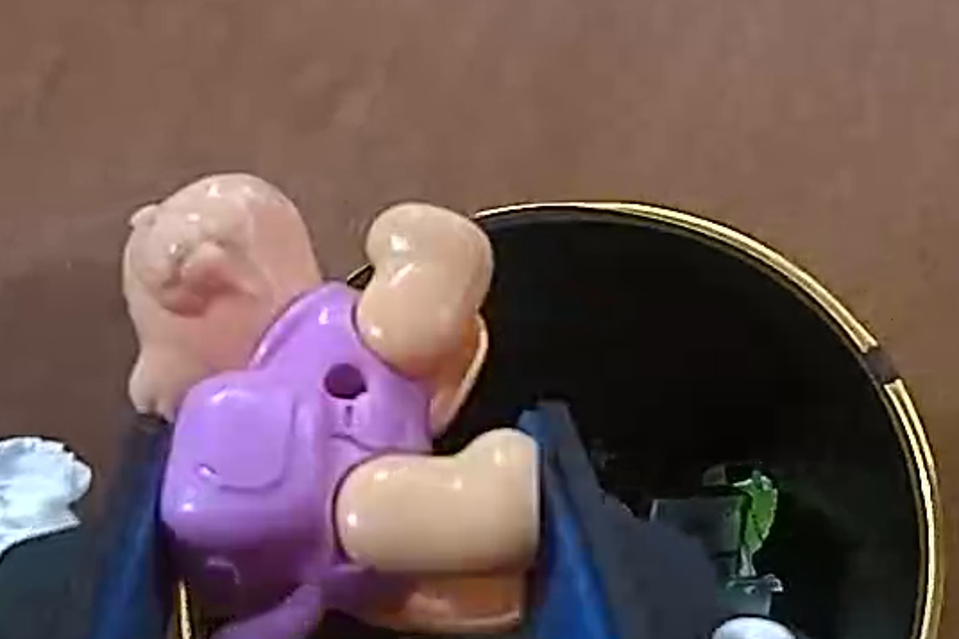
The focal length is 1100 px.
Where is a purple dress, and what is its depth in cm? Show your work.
Pixel: (262, 444)
Edge pixels: (238, 369), (366, 607)
Apparent size = √((366 − 238)² + (607 − 369)²) = 270 px
Physical size ≈ 2.9 cm
Distance = focal length × physical size ÷ apparent size = 1100 × 2.9 ÷ 270 = 11.8 cm
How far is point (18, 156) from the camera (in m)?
0.822
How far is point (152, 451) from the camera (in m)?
0.113
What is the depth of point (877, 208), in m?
0.595
